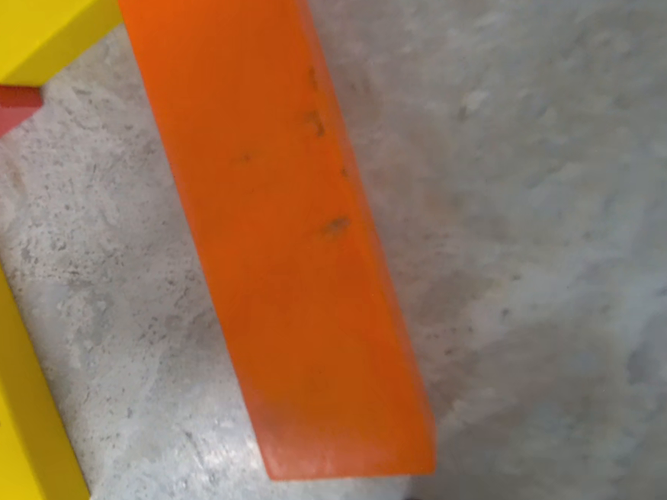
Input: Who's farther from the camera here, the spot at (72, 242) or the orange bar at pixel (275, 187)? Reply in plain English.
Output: The spot at (72, 242), it's more distant.
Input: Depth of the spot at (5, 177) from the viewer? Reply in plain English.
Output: The depth is 112 mm.
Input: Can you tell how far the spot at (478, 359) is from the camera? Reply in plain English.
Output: 102 mm from the camera.
